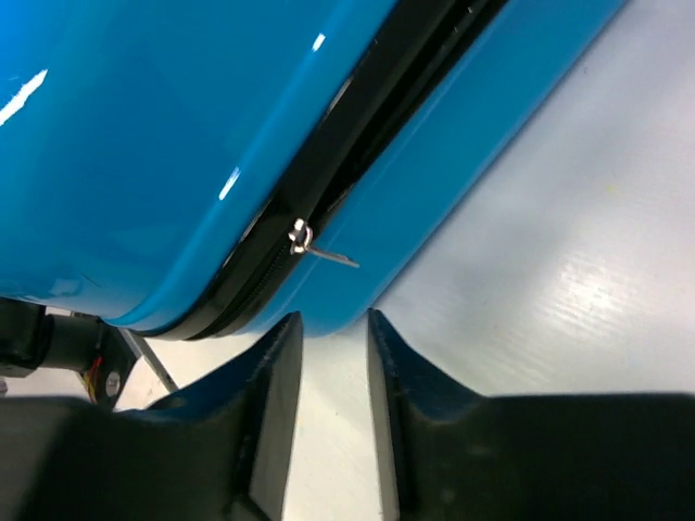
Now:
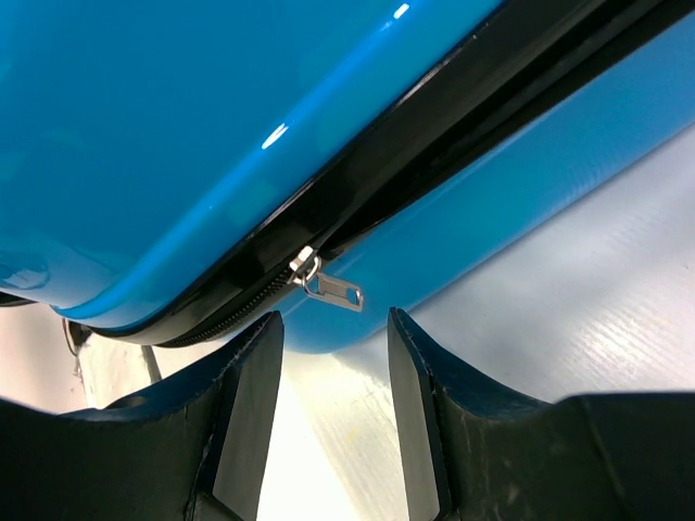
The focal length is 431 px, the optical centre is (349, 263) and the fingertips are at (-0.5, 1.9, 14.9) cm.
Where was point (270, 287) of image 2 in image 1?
[276, 261]
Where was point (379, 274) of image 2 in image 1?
[363, 243]
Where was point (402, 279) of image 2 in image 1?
[385, 246]
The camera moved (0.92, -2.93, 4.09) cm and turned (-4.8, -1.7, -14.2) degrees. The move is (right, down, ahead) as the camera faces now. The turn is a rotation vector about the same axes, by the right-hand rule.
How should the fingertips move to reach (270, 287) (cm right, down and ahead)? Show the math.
In image 1: (276, 261)
Lens distortion: small
With the camera's turn undone = (276, 261) rotated by (4.8, 1.7, 14.2) degrees = (296, 209)
Disparity in y = 209 − 287 = -78 px
Pixels from centre = 209 − 263 = -54 px
Depth = (focal length × move down − pixels from centre × move ahead) / disparity = (431 × (-2.93) − (-54) × 4.09) / (-78) = (-1262.83 − (-220.86)) / (-78) = -1041.97 / (-78) = 13.4 cm
Right of the camera = (x − centre x) × depth / focal length = (270 − 349) × 13.4 / 431 = -2.5 cm
Down from the camera = (y − centre y) × depth / focal length = (287 − 263) × 13.4 / 431 = 0.7 cm
Offset = (right, down, depth) − fingertips = (-2.5, 0.7, 13.4) − (-0.5, 1.9, 14.9) = (-2.0, -1.2, -1.5) cm
Would closing now pinch that exact spot? no
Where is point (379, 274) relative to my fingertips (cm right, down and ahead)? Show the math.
In image 1: (363, 243)
Lens distortion: small
With the camera's turn undone = (363, 243) rotated by (4.8, 1.7, 14.2) degrees = (385, 213)
Disparity in y = 213 − 274 = -61 px
Pixels from centre = 213 − 263 = -50 px
Depth = (focal length × move down − pixels from centre × move ahead) / disparity = (431 × (-2.93) − (-50) × 4.09) / (-61) = (-1262.83 − (-204.5)) / (-61) = -1058.33 / (-61) = 17.3 cm
Right of the camera = (x − centre x) × depth / focal length = (379 − 349) × 17.3 / 431 = 1.2 cm
Down from the camera = (y − centre y) × depth / focal length = (274 − 263) × 17.3 / 431 = 0.4 cm
Offset = (right, down, depth) − fingertips = (1.2, 0.4, 17.3) − (-0.5, 1.9, 14.9) = (1.7, -1.5, 2.4) cm
Would closing now pinch that exact spot? no
